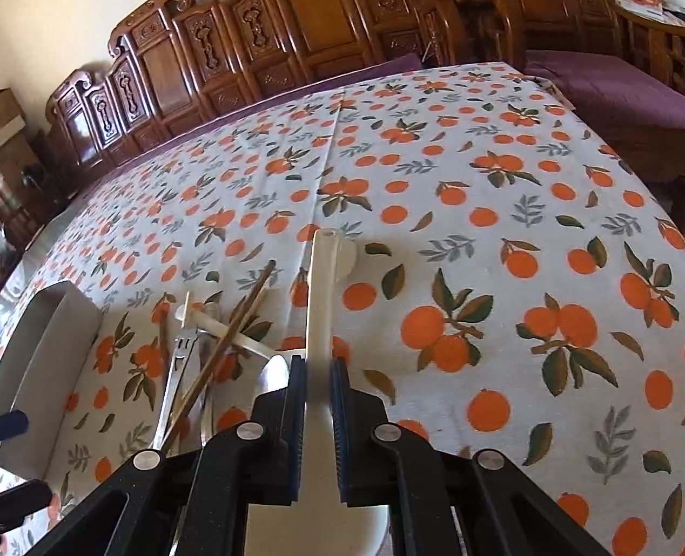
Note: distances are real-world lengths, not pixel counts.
The distance from the point at (416, 127) to the point at (450, 310) is 24.5 centimeters.
The distance from the point at (74, 80) to the point at (56, 285) is 172.4 centimeters.
The point at (56, 285) is at a depth of 26.8 centimeters.
The estimated depth of the point at (368, 12) from the camera is 88.0 centimeters.
Of the point at (74, 80) and the point at (290, 297), nearest the camera position is the point at (290, 297).
Taking depth into account, the point at (290, 297) and the point at (368, 12) are 115.2 centimeters apart.
Seen from the camera, the point at (450, 310) lies at a depth of 18.0 centimeters.
